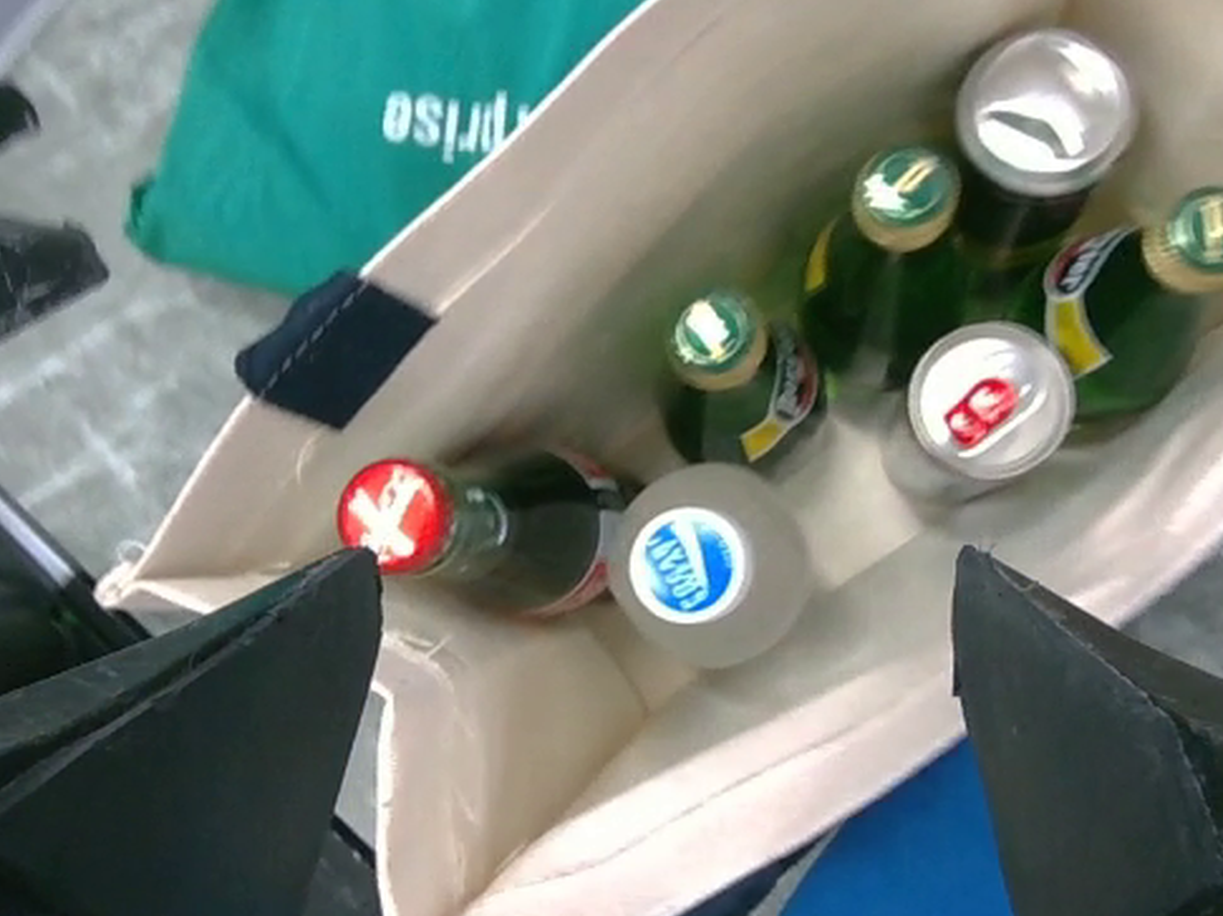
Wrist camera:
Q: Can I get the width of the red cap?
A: about 2.6cm
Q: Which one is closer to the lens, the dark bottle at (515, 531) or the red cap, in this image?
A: the red cap
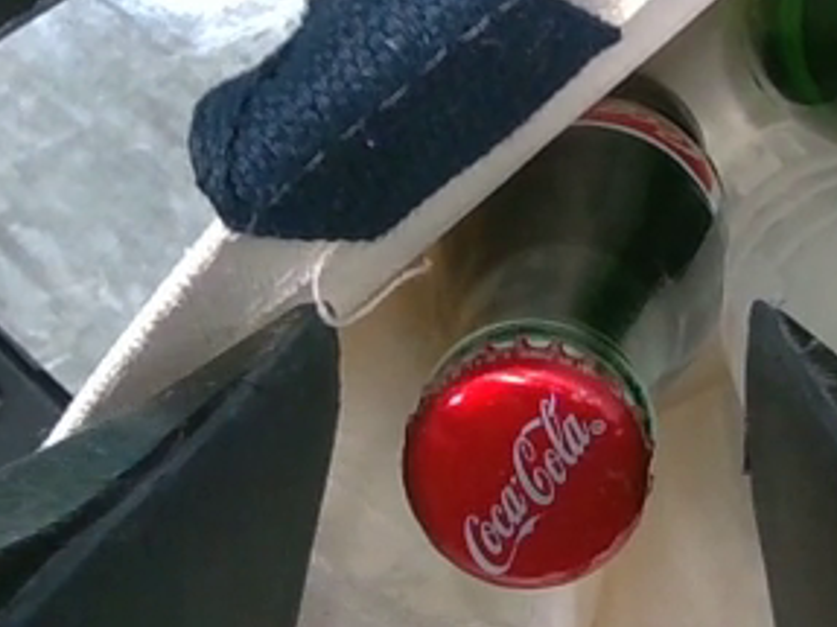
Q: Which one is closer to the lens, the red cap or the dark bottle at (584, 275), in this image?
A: the red cap
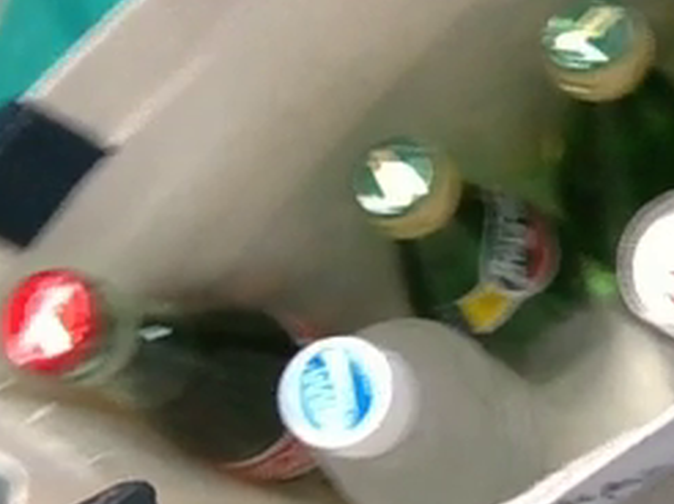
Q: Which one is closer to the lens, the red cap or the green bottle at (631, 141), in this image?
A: the red cap
